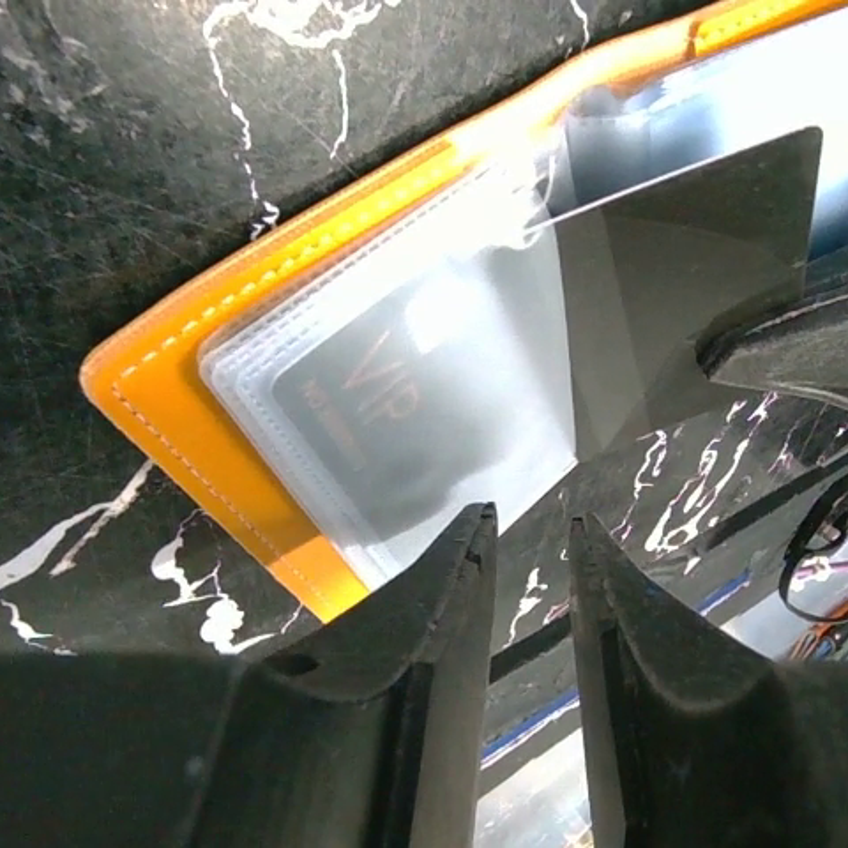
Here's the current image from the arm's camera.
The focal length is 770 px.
[request] So is the card holder at (204, 431) left of the fingers, or right of them? Tell me briefly.
[reply] For the card holder at (204, 431), it's left.
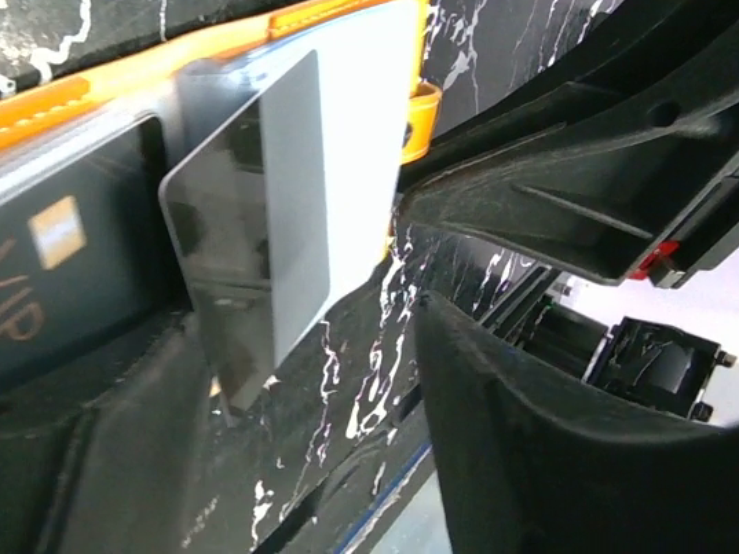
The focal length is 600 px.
[request] So is the black VIP card at (22, 286) left of the fingers, or right of them? Tell me briefly.
[reply] For the black VIP card at (22, 286), it's left.
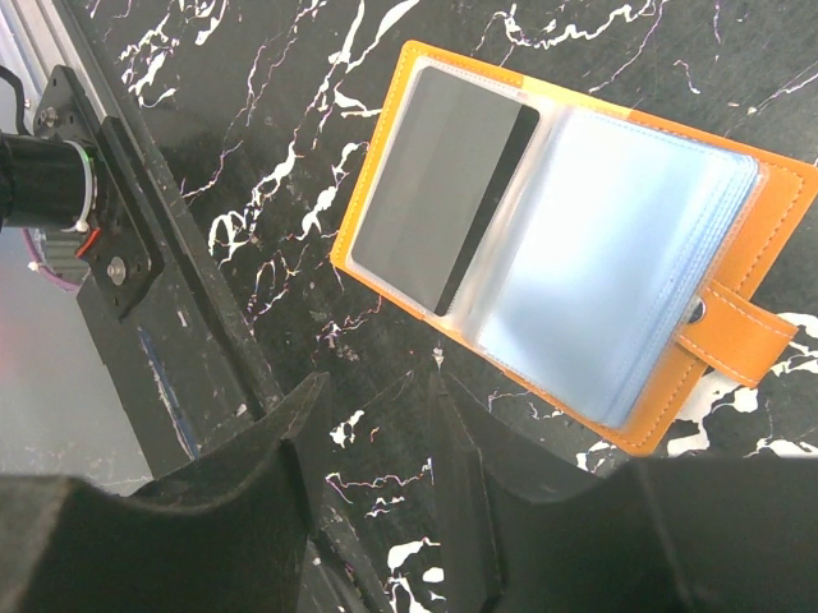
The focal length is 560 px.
[request] So is the card holder at (555, 216) left of the fingers, or right of them? Tell me briefly.
[reply] For the card holder at (555, 216), it's right.
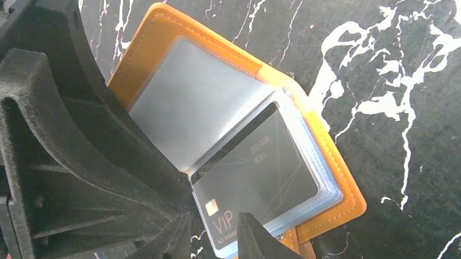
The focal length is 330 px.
[request] So is the black VIP card at (254, 180) left of the fingers, or right of them? Tell me briefly.
[reply] For the black VIP card at (254, 180), it's right.
